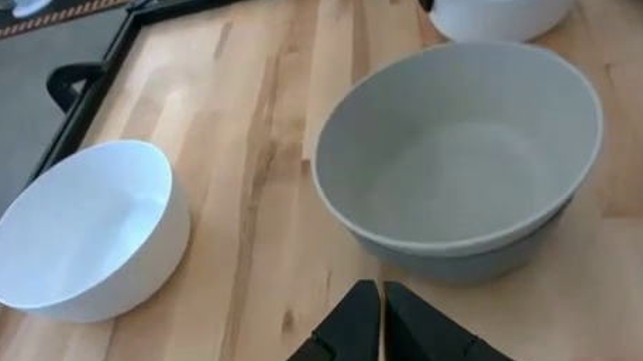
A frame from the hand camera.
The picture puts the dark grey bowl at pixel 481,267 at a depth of 27.3 cm.
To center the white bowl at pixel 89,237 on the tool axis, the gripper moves 23.5 cm to the left and 10.0 cm down.
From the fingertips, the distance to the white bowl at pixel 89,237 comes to 38.2 cm.
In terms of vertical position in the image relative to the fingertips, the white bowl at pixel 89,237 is further up.
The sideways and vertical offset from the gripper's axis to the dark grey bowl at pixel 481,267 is 7.6 cm to the right and 6.4 cm down.
